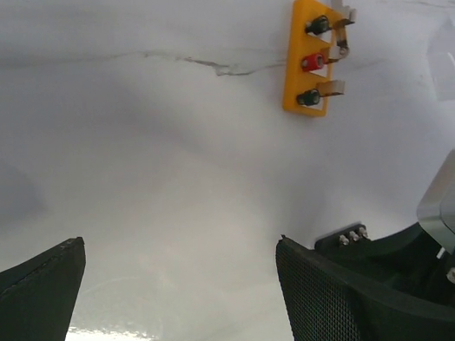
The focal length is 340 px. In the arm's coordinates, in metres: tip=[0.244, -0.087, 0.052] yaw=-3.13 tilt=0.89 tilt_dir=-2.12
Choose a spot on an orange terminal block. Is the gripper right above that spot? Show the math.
Orange terminal block: pixel (307, 88)
Where the gripper would land: (122, 222)
Offset right in the image ~ 0.139 m
Offset up in the image ~ 0.081 m
Image right, in the arm's axes = (cos(yaw), sin(yaw)) = (cos(-3.13), sin(-3.13)) = (-1.000, -0.012)
Image up, in the arm's axes = (-sin(yaw), cos(yaw)) = (0.012, -1.000)
Move = offset right * image right + offset up * image up = 0.139 * (-1.000, -0.012) + 0.081 * (0.012, -1.000) = (-0.138, -0.083) m
Target = tip + move = (0.244, -0.087) + (-0.138, -0.083) = (0.106, -0.170) m
Length of the move = sqrt((-0.138)**2 + (-0.083)**2) = 0.161 m
Lined up (within 0.02 m)? 0.161 >= 0.02, so no
